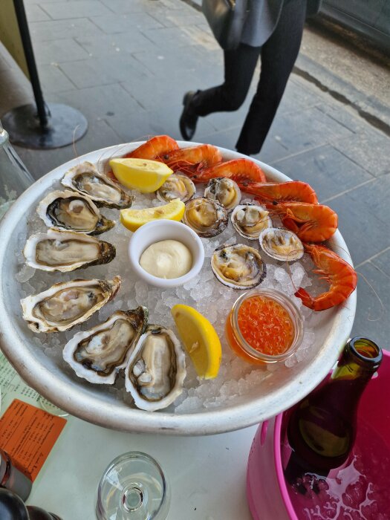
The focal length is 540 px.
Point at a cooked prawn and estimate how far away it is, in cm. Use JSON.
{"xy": [232, 171], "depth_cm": 62.9}
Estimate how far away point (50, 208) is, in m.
0.54
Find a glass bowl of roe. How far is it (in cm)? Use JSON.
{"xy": [264, 326], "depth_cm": 48.6}
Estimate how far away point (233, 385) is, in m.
0.46
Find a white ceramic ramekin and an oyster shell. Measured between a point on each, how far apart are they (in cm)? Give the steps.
White ceramic ramekin: at (159, 235), depth ≈ 54.1 cm
Oyster shell: at (67, 304), depth ≈ 50.2 cm
Difference in the image plane ≈ 10.5 cm
Depth difference = 54.1 - 50.2 = 3.9 cm
Straight-line distance = √(difference in the image plane² + depth difference²) = √(10.5² + 3.9²) = 11.2 cm
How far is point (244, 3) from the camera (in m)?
0.87
